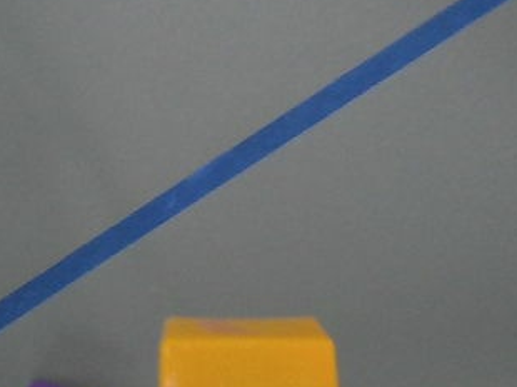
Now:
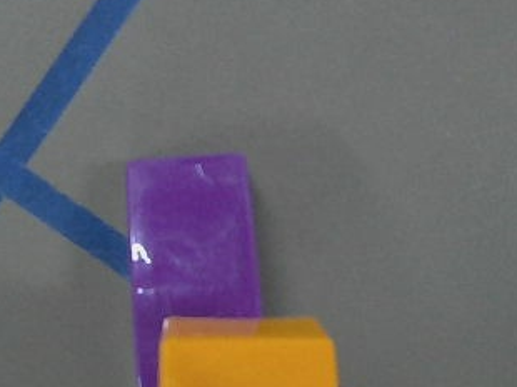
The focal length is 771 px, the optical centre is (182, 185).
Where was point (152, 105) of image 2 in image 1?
[60, 349]
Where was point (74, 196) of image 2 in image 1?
out of view
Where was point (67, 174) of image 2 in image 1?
out of view
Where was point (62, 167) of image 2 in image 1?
out of view
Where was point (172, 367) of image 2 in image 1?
moved
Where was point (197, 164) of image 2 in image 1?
out of view
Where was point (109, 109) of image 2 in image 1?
[31, 340]
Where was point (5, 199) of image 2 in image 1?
out of view
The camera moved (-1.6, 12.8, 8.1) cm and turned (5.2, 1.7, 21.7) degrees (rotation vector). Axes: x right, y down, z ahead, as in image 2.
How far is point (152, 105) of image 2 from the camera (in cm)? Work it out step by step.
Match in image 1: (60, 349)
Lens distortion: small
Without the rotation = (60, 349) rotated by (-5.2, -1.7, -21.7) degrees = (118, 462)
Shift in y = 462 − 105 = 357 px
Pixels from centre = 462 − 185 = 277 px
Depth = (focal length × move down − pixels from centre × move ahead) ÷ shift = (771 × 12.8 − 277 × 8.1) ÷ 357 = (9868.8 − 2243.7) ÷ 357 = 7625.1 ÷ 357 = 21.4 cm
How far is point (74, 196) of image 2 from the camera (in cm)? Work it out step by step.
Match in image 1: out of view, so can't triangulate
Depth by eye ≈ 21.5 cm
